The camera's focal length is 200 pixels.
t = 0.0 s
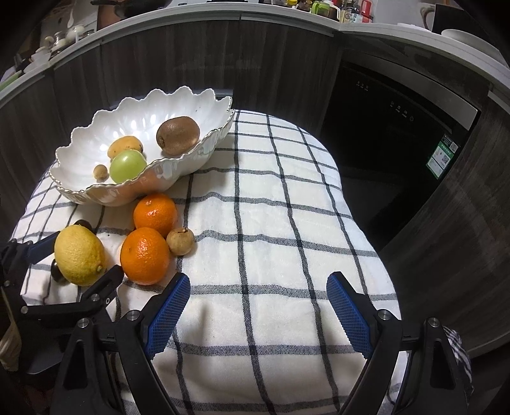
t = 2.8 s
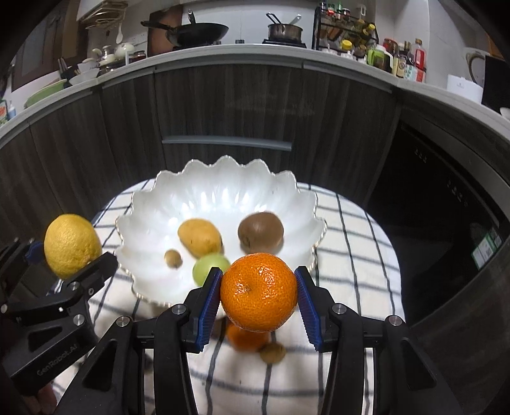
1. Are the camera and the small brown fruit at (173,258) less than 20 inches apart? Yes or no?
yes
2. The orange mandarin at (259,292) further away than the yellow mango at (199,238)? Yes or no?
no
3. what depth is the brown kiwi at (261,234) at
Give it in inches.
9.8
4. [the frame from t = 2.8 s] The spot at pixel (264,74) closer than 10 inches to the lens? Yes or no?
no
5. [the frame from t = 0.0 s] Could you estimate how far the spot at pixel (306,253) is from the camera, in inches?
7.4
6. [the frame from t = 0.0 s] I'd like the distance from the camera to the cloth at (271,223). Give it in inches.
8.2
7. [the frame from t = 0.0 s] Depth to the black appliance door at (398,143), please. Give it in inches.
14.2
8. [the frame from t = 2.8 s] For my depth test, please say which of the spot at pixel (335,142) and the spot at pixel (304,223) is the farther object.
spot at pixel (335,142)
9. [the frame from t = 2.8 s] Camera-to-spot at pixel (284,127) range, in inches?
27.4
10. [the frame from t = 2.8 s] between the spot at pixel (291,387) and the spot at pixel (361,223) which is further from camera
spot at pixel (361,223)
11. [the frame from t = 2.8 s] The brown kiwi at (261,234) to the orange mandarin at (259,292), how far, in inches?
6.0
